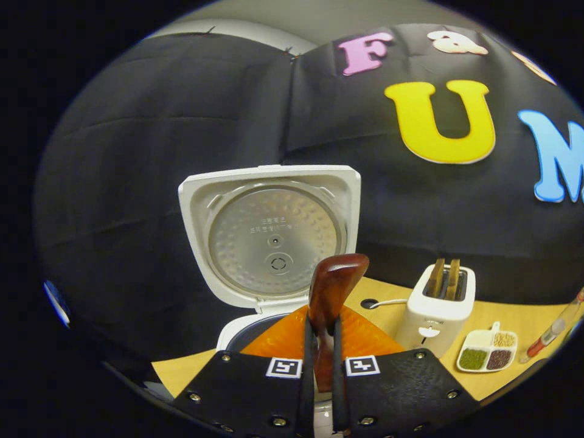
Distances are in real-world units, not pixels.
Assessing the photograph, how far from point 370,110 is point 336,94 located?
0.172 meters

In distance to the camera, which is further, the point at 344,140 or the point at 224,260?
the point at 344,140

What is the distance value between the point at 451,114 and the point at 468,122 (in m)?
0.058

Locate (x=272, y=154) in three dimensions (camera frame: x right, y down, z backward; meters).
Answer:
(-0.094, -0.331, -0.847)

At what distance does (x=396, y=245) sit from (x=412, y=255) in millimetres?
63

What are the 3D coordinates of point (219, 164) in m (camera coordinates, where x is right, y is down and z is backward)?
(-0.326, -0.270, -0.794)

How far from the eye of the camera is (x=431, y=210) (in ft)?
1.462

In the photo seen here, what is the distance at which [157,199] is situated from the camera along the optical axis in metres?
0.662

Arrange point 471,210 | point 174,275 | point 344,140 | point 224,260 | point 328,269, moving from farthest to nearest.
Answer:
point 174,275 > point 344,140 > point 471,210 > point 224,260 > point 328,269

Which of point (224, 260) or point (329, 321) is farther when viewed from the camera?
point (224, 260)

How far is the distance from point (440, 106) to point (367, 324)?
2.076ft

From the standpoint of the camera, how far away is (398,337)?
268mm

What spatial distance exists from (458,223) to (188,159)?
1.012 m

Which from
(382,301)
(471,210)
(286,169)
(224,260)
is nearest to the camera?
(286,169)

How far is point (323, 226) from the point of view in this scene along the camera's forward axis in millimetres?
255

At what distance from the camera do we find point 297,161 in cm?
75.6

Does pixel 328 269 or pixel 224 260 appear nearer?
pixel 328 269

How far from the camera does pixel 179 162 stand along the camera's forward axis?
2.306 ft

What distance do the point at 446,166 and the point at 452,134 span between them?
11.6cm

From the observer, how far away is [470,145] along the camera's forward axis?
31.5 centimetres

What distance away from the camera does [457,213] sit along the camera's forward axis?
1.274 ft

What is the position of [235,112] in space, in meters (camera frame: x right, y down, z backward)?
(-0.286, -0.560, -0.758)

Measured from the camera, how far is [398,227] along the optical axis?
523 mm
